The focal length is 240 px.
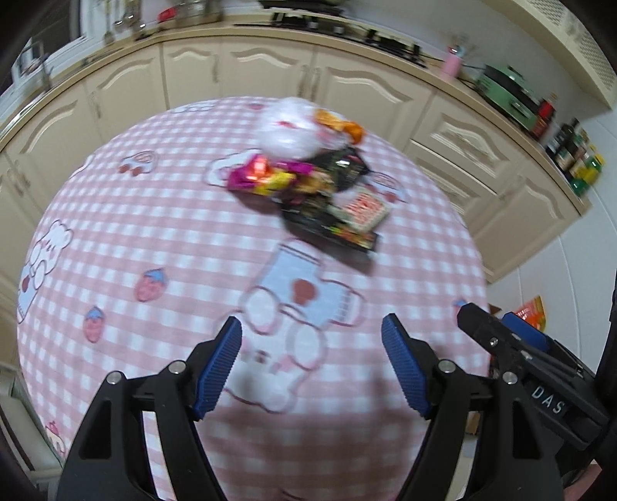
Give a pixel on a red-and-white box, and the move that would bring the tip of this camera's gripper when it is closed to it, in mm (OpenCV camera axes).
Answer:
(364, 205), offset (49, -82, 76)

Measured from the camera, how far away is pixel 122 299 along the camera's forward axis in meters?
0.144

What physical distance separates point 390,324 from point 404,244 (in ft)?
0.429

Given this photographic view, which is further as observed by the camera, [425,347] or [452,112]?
[452,112]

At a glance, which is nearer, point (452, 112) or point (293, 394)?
point (293, 394)

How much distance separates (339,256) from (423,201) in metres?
0.143

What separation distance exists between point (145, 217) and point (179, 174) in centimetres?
6.4

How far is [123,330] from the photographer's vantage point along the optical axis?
13.3cm

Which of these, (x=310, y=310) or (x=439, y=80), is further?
(x=439, y=80)

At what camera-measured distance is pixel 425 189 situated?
0.884ft

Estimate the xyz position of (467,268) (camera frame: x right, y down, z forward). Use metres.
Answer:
(0.172, 0.011, 0.219)

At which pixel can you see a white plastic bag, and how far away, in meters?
(289, 130), 0.212 meters

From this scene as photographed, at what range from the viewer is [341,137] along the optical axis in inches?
9.72

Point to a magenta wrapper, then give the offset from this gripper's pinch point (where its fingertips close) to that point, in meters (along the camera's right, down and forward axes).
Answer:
(262, 173), offset (-0.040, -0.105, 0.056)

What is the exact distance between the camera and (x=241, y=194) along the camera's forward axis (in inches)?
8.45

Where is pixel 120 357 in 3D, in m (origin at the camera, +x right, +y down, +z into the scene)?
(-0.141, 0.074, 0.122)

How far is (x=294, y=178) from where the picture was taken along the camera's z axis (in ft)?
0.644

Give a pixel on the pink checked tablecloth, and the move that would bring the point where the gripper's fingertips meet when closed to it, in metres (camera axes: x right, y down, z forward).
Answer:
(154, 239), offset (-0.137, -0.051, 0.045)

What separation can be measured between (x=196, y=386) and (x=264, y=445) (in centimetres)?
9.3

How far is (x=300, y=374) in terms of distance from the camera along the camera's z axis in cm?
14.7

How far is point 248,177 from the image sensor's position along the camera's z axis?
0.188m
